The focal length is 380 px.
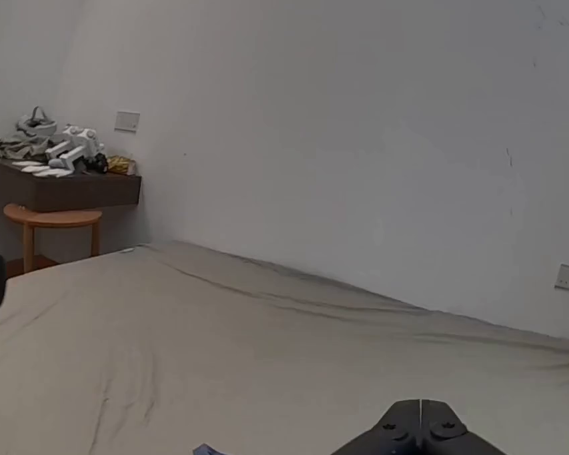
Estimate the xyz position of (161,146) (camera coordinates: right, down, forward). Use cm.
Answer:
(-61.2, -38.1, 180.1)

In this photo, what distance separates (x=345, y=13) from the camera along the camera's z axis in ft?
4.59

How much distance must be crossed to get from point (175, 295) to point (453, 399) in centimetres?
84.9

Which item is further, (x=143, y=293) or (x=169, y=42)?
(x=169, y=42)

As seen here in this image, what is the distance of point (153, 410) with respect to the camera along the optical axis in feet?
2.07

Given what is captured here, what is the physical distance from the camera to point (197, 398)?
2.268 ft

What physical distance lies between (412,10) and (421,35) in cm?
12.3

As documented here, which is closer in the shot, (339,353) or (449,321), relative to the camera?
(339,353)

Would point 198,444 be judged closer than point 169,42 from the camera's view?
Yes

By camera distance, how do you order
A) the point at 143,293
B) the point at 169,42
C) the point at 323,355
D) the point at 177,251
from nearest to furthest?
the point at 323,355, the point at 143,293, the point at 177,251, the point at 169,42

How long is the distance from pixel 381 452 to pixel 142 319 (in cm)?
99.6

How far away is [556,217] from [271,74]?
129.2cm

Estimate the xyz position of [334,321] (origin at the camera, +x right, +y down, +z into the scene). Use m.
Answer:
(0.147, 0.290, 1.150)

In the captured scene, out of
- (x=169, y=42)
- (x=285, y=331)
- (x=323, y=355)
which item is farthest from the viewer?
(x=169, y=42)

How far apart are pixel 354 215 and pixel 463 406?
0.87 meters

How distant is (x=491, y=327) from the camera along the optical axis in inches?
47.83

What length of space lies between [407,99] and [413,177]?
301 mm

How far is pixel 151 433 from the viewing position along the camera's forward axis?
1.876 feet

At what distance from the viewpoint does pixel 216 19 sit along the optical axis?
5.387 feet

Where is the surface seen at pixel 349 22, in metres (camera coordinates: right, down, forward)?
(0.207, -0.835, 1.397)

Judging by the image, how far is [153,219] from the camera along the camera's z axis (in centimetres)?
185.3

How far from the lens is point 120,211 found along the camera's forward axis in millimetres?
1947

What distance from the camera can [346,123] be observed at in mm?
1432
